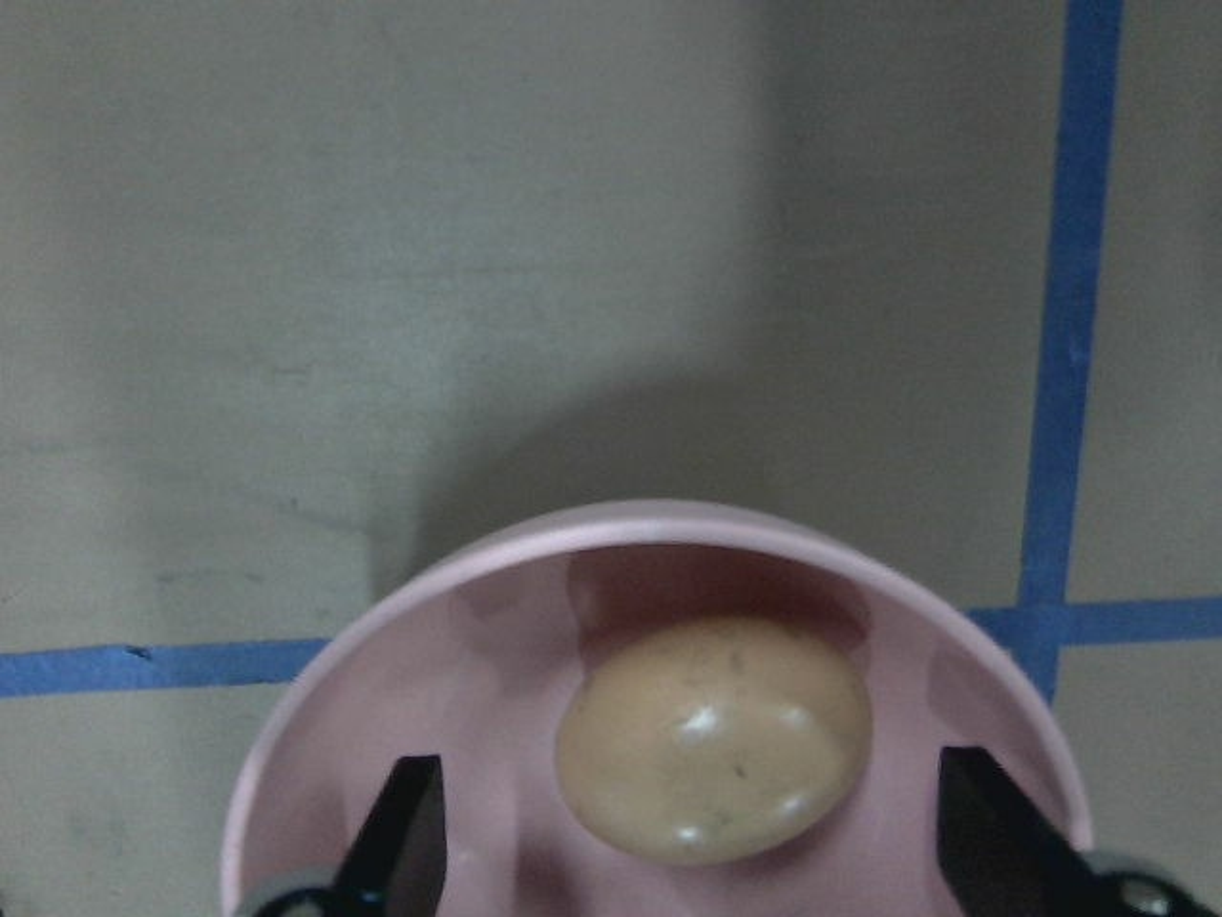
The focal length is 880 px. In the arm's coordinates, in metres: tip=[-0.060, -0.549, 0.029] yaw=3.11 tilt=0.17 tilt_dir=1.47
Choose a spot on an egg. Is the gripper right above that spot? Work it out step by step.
Egg: pixel (713, 736)
Where the gripper would land: (684, 778)
Error right in the picture ≈ 0.005 m
Error up in the picture ≈ 0.008 m
Picture right, in the arm's axes = (cos(yaw), sin(yaw)) = (cos(3.11), sin(3.11)) = (-1.000, 0.032)
Picture up, in the arm's axes = (-sin(yaw), cos(yaw)) = (-0.032, -1.000)
Move = error right · picture right + error up · picture up = 0.005 · (-1.000, 0.032) + 0.008 · (-0.032, -1.000) = (-0.005, -0.008) m
Goal = tip + move = (-0.060, -0.549) + (-0.005, -0.008) = (-0.065, -0.557) m
Distance to move = √((-0.005)² + (-0.008)²) = 0.009 m
Lined up (within 0.02 m)? 0.009 < 0.02, so yes
